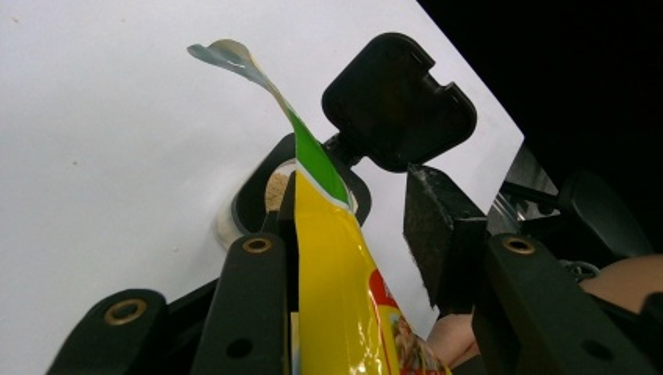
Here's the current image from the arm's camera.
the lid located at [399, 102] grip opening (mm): 72
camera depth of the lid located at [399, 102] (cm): 18.5
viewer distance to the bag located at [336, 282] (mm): 75
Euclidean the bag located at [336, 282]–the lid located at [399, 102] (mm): 134
